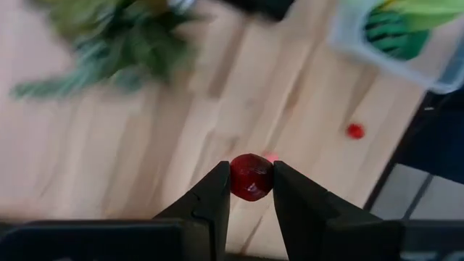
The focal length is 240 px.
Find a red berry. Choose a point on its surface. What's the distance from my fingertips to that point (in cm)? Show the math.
Where the fingertips would meet: pixel (255, 173), depth ≈ 11.0 cm
Red berry: pixel (251, 169), depth ≈ 10.3 cm
Forward = object depth − fingertip depth = 10.3 − 11.0 = -0.7 cm
Right of the fingertips ≈ -0.2 cm
Down from the fingertips ≈ -0.3 cm
Total distance = √(forward² + right² + down²) = √((-0.7)² + (-0.2)² + (-0.3)²) = 0.8 cm
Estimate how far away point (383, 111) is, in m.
0.373
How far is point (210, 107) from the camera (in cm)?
31.9
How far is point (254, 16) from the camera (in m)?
0.289
